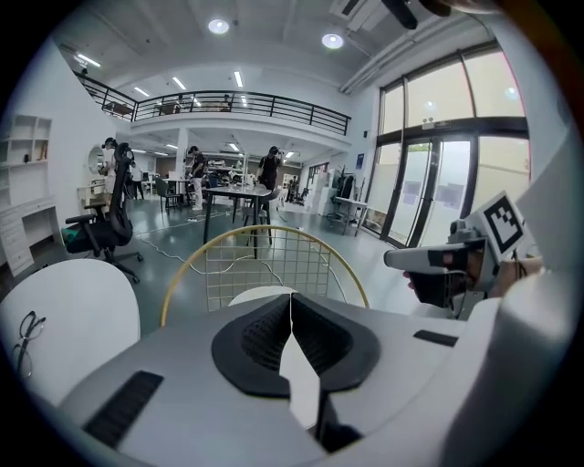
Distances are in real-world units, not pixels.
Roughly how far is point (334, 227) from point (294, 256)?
199.2 cm

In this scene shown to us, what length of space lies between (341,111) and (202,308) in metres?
5.846

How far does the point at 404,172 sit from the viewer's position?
237.4 cm

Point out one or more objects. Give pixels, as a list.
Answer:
- cushion [260, 295]
- wire backrest [265, 265]

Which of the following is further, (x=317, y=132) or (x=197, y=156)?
(x=317, y=132)

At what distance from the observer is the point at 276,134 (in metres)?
3.490

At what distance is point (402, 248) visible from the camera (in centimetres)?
237.5

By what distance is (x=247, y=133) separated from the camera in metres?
3.751

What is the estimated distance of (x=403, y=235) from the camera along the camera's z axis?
2.414m

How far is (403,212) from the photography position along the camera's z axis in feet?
7.998

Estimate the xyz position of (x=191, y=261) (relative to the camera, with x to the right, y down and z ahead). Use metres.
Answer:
(-0.233, 0.078, 0.281)

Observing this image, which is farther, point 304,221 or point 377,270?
point 304,221

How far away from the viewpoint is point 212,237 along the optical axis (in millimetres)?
1786

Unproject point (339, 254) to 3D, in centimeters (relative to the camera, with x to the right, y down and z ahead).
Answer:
(74.5, 38.0, 194.7)

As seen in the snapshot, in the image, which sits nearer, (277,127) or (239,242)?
(239,242)

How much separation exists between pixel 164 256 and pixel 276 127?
12.969 feet

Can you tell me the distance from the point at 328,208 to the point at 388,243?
7.106ft

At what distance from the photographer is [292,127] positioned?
3.374 m
